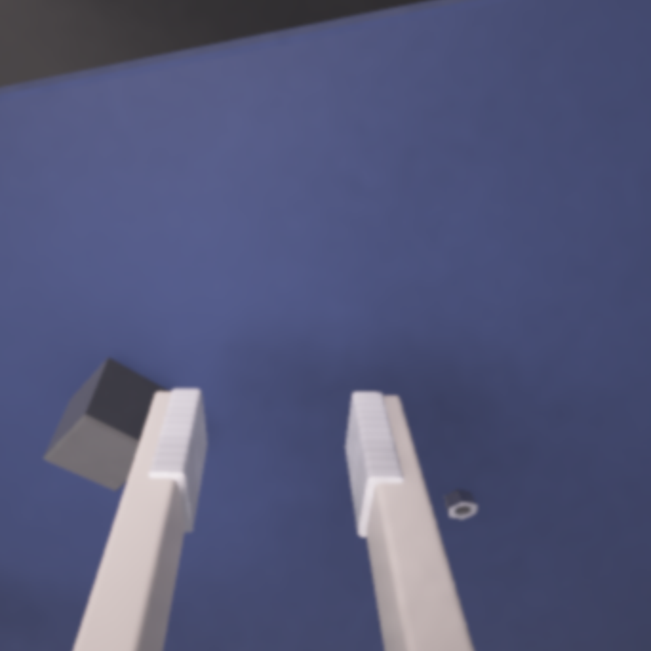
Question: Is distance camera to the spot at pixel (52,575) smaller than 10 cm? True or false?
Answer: False

